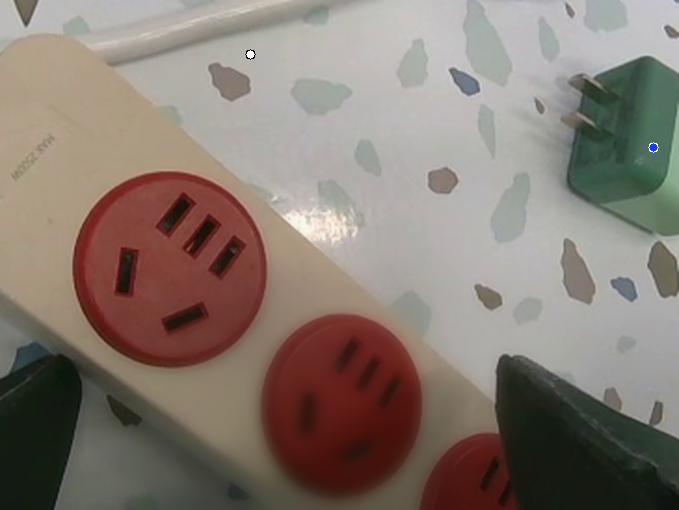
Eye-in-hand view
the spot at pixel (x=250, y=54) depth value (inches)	7.1
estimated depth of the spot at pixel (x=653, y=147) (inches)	8.2
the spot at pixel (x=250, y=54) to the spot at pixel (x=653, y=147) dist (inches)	4.6
